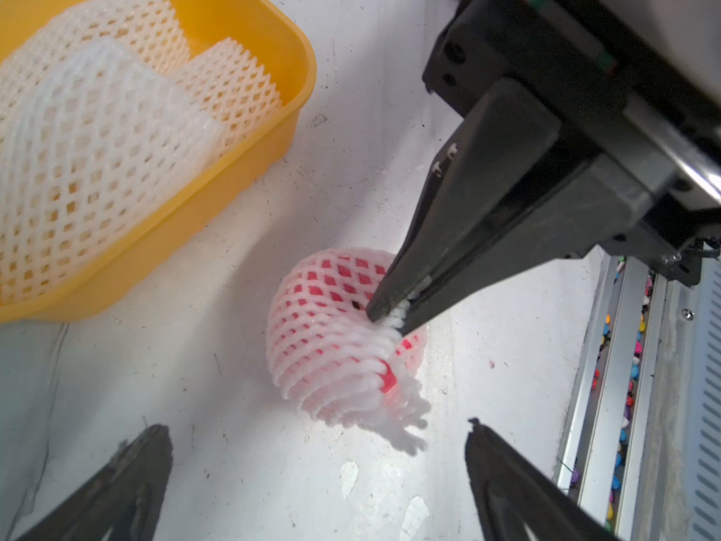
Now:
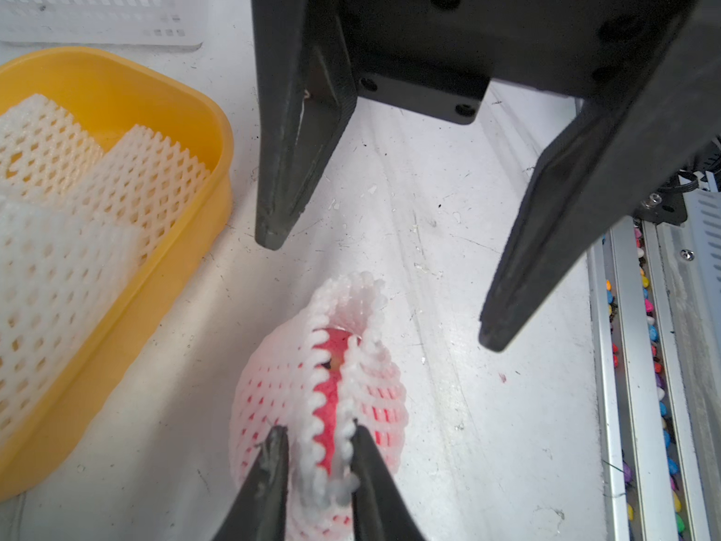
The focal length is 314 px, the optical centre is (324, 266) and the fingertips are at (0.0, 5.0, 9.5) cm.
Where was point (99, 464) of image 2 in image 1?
[133, 322]
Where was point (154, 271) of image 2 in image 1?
[223, 171]
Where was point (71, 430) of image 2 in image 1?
[123, 282]
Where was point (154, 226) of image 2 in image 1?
[226, 134]
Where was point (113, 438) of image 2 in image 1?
[149, 305]
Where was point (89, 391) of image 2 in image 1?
[147, 254]
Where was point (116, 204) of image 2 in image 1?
[200, 102]
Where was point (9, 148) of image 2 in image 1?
[118, 22]
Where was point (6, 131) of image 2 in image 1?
[118, 6]
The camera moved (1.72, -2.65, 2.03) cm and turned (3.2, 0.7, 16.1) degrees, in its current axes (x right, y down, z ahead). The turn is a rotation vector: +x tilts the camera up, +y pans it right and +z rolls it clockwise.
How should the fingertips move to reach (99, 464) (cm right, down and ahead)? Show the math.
Same point in image 1: (133, 322)
Lens distortion: small, but non-square pixels can throw off triangulation
Depth by eye: about 17.4 cm
Right of the camera: about -12.5 cm
Down from the camera: about 10.3 cm
Offset = (right, down, depth) - fingertips = (-12.5, 10.3, 17.4) - (0.0, 5.0, 9.5) = (-12.5, 5.3, 7.9) cm
Between the fingers? no
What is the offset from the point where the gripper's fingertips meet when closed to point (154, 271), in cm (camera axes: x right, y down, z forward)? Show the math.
Same point in image 1: (223, 171)
Lens distortion: small, but non-square pixels can throw off triangulation
Depth by eye: about 15.4 cm
Right of the camera = (x - centre x) * depth / focal length = (154 - 324) * 15.4 / 314 = -8.3 cm
Down from the camera = (y - centre y) * depth / focal length = (271 - 266) * 15.4 / 314 = 0.2 cm
Offset = (right, down, depth) - fingertips = (-8.3, 0.2, 15.4) - (0.0, 5.0, 9.5) = (-8.3, -4.8, 5.9) cm
Between the fingers? no
